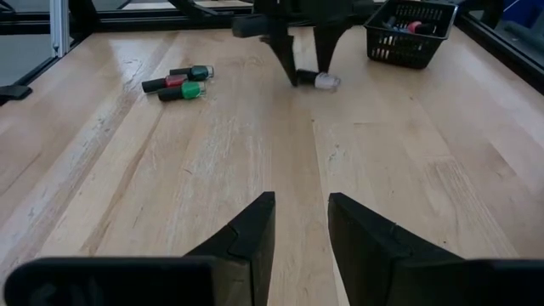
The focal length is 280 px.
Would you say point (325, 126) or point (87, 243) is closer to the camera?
point (87, 243)

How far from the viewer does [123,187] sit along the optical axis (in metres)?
0.263

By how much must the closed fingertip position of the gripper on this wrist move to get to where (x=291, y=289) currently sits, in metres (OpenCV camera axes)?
(0.001, 0.076, 0.083)

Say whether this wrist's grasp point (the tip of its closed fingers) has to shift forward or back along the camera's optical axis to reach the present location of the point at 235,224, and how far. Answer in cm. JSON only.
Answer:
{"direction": "back", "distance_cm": 3.4}

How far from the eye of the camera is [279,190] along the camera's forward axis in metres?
0.255

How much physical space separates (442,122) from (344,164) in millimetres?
139

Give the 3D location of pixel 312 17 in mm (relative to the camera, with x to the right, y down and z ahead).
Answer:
(45, -162, 323)

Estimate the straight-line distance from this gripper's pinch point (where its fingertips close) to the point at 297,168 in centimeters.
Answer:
16.5

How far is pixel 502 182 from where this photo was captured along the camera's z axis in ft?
0.830

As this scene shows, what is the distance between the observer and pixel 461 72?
39.9 centimetres

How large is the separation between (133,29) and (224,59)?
0.803 ft

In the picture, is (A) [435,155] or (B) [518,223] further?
(A) [435,155]

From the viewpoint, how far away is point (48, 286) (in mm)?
36

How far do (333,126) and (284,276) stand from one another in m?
0.182

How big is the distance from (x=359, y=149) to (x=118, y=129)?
0.279m

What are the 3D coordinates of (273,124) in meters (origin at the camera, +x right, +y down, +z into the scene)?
(-0.001, -0.036, 0.325)

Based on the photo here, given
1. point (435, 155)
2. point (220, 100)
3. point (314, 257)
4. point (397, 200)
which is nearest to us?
point (314, 257)

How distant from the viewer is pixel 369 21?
16.08 inches

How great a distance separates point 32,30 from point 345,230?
0.738 metres

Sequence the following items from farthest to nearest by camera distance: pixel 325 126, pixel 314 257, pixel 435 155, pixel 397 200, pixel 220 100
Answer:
pixel 220 100 → pixel 325 126 → pixel 435 155 → pixel 397 200 → pixel 314 257

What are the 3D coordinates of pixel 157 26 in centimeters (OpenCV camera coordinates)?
(-23.4, -25.7, 54.8)

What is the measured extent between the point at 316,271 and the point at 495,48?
0.471 m

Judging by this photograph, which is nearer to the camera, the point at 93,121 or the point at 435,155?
the point at 435,155

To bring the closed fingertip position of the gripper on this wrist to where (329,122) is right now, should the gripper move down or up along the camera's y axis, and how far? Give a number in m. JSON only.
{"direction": "up", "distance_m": 0.056}

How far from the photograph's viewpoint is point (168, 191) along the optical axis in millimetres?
258

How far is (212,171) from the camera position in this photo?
0.275 metres

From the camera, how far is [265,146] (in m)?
0.299
